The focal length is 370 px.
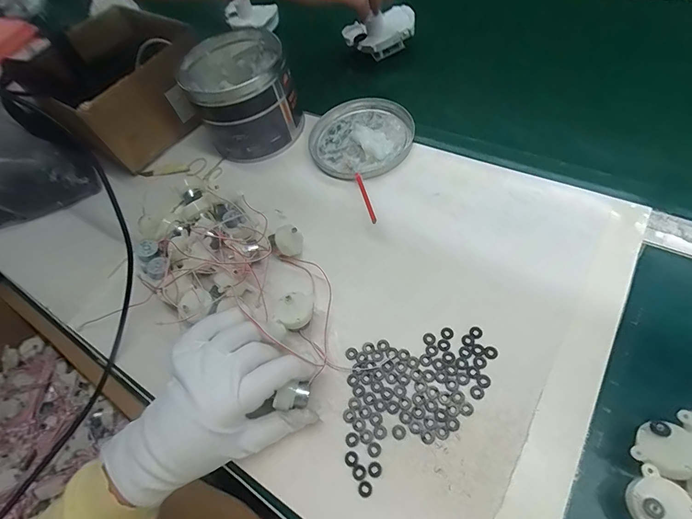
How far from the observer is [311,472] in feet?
0.925

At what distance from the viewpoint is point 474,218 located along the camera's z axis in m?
0.376

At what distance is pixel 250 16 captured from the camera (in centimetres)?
66.1

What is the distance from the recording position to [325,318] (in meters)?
0.346

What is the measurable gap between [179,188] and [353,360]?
0.287m

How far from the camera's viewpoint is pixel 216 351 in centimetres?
28.7

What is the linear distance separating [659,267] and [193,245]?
43.6 centimetres

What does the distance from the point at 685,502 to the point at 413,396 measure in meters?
0.171

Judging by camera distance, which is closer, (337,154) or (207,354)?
(207,354)

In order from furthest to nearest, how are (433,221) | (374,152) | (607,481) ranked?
(374,152), (433,221), (607,481)

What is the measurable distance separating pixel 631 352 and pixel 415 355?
16.6 cm

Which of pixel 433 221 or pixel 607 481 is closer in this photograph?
pixel 607 481

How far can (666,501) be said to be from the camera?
22.1 cm

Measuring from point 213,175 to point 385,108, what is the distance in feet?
0.793

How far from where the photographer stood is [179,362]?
0.282 m

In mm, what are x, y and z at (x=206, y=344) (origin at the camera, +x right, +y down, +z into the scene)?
(-111, 68, 292)

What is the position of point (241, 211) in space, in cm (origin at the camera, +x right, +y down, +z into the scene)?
(-11.2, -5.2, 39.6)

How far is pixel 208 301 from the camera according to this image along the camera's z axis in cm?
34.9

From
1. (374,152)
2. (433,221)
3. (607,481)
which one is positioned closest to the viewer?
(607,481)

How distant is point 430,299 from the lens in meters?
0.339

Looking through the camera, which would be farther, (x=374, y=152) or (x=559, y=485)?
(x=374, y=152)

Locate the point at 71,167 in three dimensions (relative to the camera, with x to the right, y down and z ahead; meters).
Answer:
(-0.356, -0.120, 0.476)

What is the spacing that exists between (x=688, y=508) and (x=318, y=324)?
0.276m
